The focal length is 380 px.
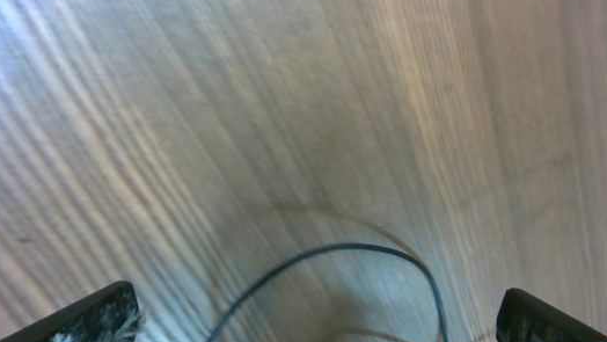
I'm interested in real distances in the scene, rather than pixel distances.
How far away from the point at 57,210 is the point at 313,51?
0.143 metres

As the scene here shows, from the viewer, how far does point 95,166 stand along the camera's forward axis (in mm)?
178

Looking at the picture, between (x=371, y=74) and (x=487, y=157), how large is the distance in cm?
9.3

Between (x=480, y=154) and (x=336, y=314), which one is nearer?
(x=480, y=154)

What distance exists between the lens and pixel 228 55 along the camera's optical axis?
173mm

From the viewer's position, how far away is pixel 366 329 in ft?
0.825

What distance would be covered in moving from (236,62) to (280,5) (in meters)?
0.032

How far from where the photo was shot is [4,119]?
6.46 inches

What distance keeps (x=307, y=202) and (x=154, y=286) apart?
0.095 metres

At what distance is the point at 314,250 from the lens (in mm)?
220

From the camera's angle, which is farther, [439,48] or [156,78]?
[439,48]

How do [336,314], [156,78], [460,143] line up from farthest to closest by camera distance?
[336,314], [460,143], [156,78]

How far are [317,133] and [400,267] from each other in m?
0.107

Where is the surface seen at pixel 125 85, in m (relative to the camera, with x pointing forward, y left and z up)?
(0.168, 0.078, 0.038)

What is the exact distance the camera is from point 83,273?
0.196 meters

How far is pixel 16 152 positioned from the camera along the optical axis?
170 millimetres

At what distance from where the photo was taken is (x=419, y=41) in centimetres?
18.8

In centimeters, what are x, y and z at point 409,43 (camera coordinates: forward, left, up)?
(18.7, -5.4, 6.4)

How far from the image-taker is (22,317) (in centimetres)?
19.8

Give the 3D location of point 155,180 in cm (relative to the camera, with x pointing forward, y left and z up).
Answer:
(18.6, 7.1, -0.5)

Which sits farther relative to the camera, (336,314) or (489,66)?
(336,314)

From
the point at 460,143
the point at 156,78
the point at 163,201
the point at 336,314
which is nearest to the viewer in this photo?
the point at 156,78

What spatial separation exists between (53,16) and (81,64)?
0.064ft
